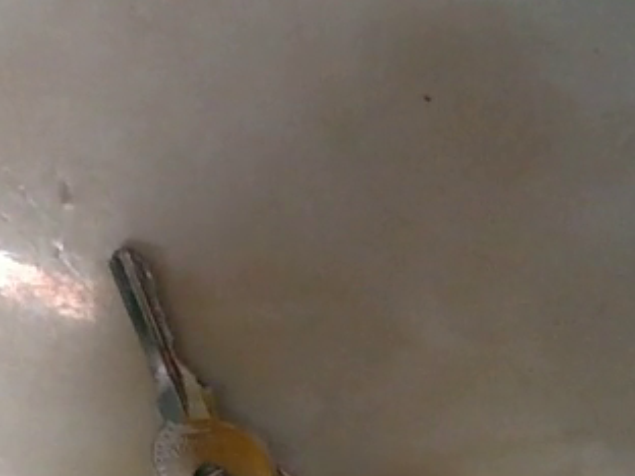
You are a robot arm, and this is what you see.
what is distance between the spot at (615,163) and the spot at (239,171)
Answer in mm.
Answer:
37 mm
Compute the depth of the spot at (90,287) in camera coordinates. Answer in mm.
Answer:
89 mm
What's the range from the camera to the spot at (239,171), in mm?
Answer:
83 mm
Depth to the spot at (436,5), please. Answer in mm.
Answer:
76 mm
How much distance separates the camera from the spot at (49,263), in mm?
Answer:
88 mm
